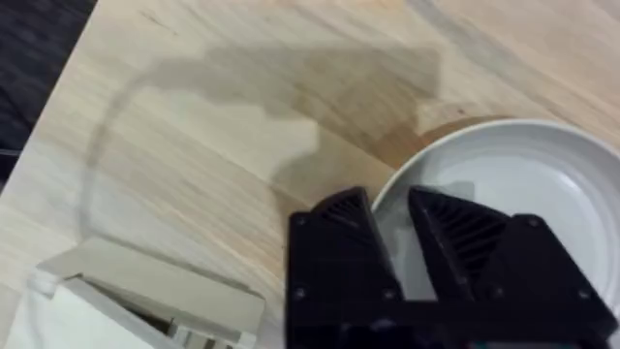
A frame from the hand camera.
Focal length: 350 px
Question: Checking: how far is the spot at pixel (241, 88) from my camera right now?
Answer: Roughly 20.4 cm

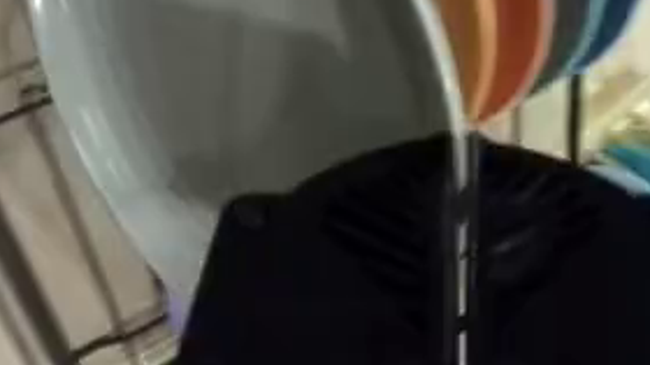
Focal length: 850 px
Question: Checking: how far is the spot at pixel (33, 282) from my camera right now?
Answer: Roughly 45.0 cm

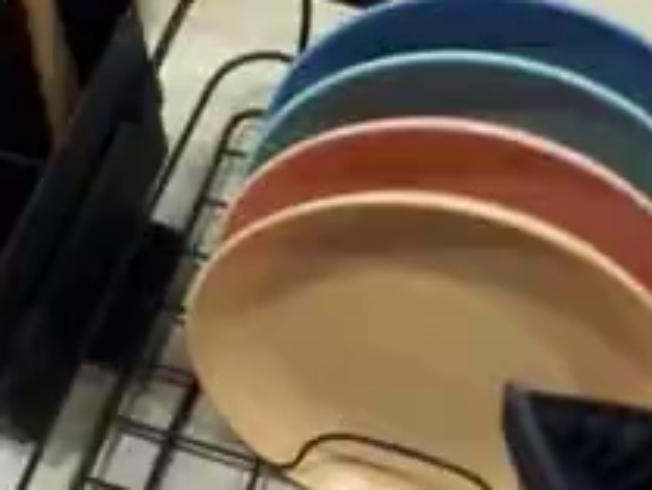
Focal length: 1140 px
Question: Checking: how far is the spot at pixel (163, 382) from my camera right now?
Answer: Roughly 48.2 cm

